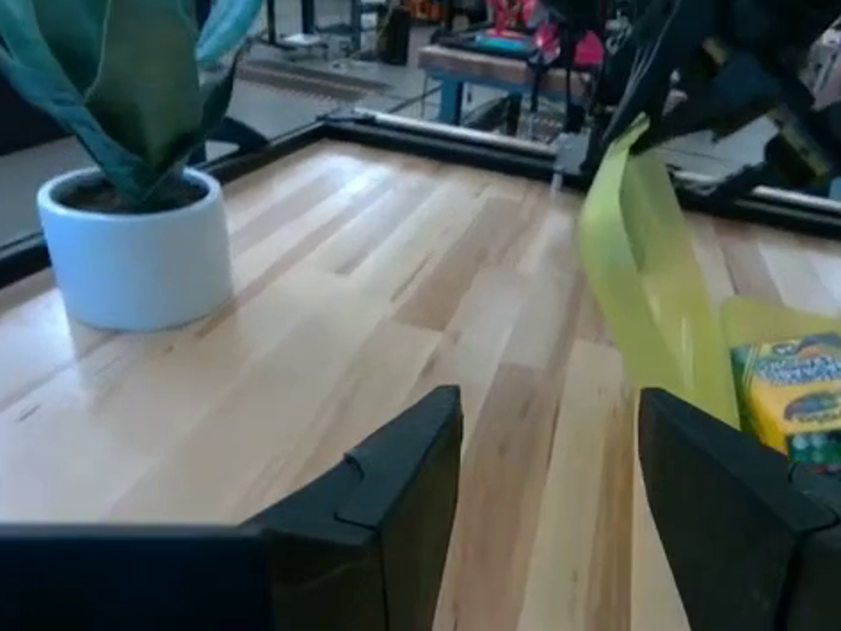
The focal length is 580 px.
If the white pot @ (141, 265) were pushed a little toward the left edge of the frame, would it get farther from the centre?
yes
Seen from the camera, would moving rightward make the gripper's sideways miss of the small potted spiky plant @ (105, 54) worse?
yes
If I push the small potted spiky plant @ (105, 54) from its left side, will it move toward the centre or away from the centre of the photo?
toward the centre
